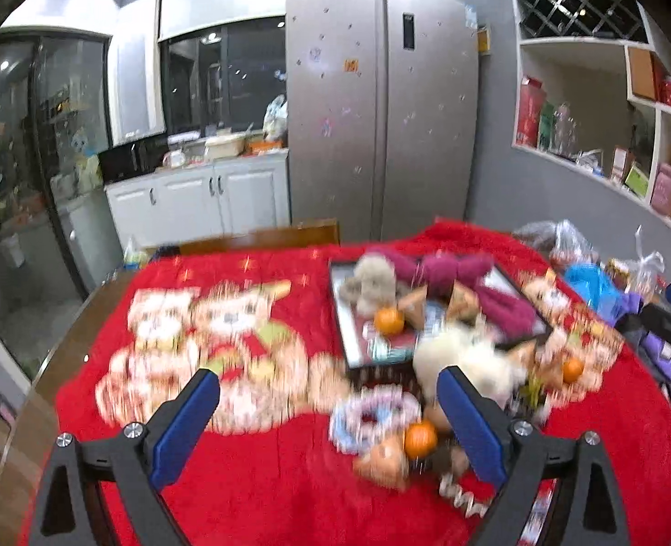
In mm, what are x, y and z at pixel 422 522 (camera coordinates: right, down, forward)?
(79, 215, 165)

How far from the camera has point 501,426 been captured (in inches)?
2.60

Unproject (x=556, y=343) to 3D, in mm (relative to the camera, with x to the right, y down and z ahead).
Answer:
(356, 106, 339)

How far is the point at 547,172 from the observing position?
80.2 cm

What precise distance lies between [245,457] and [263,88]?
217.8 cm

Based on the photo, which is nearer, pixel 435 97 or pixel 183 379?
pixel 183 379

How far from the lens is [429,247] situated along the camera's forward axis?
22.89 inches

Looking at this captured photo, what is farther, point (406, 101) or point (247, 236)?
point (406, 101)

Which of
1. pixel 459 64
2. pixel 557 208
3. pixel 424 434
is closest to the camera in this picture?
pixel 424 434

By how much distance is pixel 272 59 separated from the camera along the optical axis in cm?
158.2

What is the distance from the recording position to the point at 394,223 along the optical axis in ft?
4.581

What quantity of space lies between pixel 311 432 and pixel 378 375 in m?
0.094

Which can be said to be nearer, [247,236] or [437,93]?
[247,236]

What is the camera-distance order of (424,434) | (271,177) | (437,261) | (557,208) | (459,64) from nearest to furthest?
(424,434) → (437,261) → (557,208) → (459,64) → (271,177)

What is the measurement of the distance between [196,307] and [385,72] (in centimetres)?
119.5

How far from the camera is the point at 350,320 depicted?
15.36 inches

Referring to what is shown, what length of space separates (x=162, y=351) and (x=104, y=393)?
0.110 m

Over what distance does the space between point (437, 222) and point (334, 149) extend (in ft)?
2.471

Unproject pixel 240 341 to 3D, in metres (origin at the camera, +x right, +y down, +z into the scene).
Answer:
(-0.128, 0.091, 0.356)

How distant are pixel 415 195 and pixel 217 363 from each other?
1241 millimetres

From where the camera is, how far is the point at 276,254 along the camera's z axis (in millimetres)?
555

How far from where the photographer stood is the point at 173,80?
5.032ft

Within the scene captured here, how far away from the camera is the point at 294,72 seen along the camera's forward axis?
97.1 centimetres
